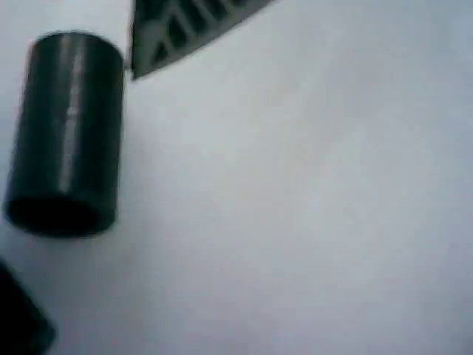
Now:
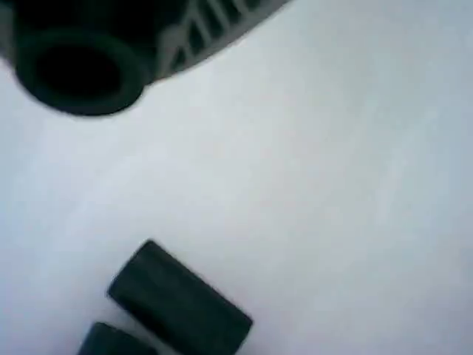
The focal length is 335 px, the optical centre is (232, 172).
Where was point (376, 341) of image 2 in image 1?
out of view
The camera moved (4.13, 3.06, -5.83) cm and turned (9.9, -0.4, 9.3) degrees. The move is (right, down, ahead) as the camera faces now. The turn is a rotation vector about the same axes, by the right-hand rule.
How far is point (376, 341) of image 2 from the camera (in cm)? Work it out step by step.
Same point in image 1: out of view, so can't triangulate
Depth by eye: about 26.9 cm
